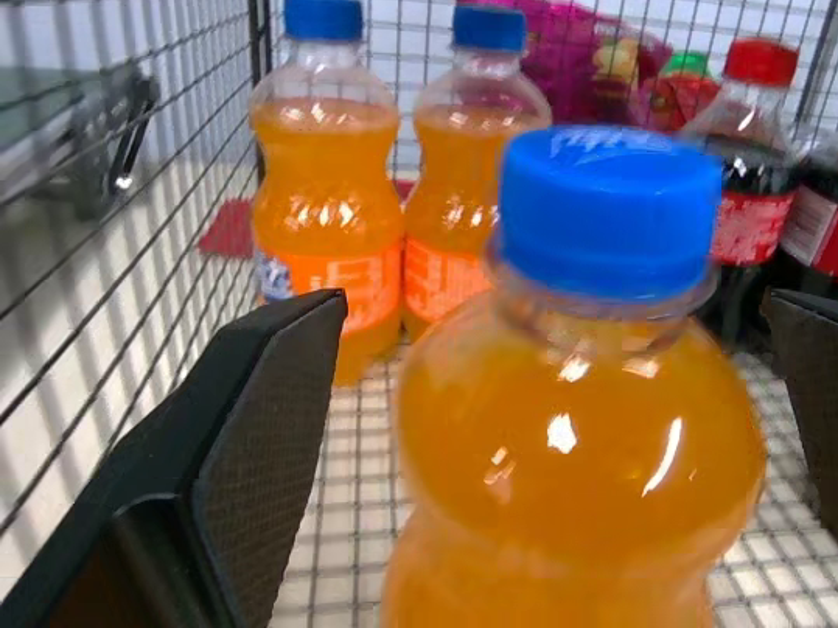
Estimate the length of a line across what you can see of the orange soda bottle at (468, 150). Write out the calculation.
True span ≈ 14.2 cm
Edge pixels: (404, 319), (521, 13)
Span in pixels = √((521 − 404)² + (319 − 13)²) = 328 px
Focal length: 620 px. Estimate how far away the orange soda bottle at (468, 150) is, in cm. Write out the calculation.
Depth = focal length × true span / span in pixels = 620 × 14.2 / 328 = 26.8 cm
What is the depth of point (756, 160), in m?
0.268
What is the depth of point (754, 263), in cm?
28.0
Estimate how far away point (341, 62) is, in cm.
24.4
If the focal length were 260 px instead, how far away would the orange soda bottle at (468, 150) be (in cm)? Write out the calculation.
Depth = focal length × true span / span in pixels = 260 × 14.2 / 328 = 11.3 cm
